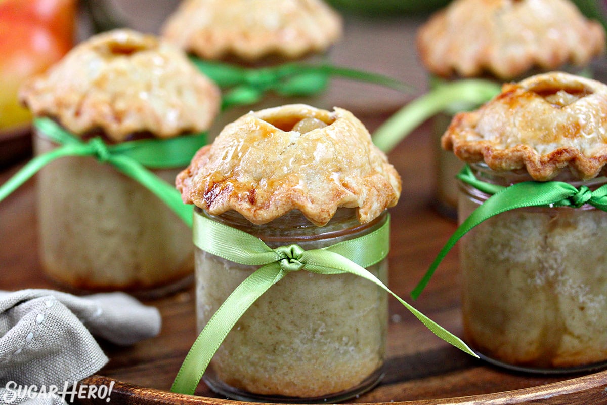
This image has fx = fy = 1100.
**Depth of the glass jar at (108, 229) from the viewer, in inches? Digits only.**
18.2

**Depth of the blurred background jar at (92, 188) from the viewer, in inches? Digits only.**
18.0

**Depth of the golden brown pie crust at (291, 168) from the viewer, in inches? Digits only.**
14.1

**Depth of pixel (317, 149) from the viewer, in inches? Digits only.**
14.2

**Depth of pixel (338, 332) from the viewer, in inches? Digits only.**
14.6

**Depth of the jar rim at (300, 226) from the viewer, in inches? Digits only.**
14.2

